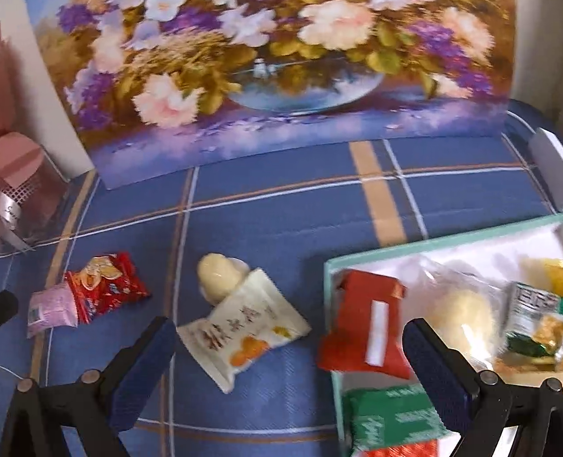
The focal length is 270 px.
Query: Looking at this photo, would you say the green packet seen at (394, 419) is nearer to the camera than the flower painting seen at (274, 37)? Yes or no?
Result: yes
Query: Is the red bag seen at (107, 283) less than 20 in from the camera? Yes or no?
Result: yes
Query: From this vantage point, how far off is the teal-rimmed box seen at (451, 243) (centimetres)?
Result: 19.5 cm
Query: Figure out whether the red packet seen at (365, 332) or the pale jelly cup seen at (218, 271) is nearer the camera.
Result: the red packet
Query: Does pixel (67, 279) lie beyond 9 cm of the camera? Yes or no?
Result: yes
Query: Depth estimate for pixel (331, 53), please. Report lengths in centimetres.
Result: 23.3 cm
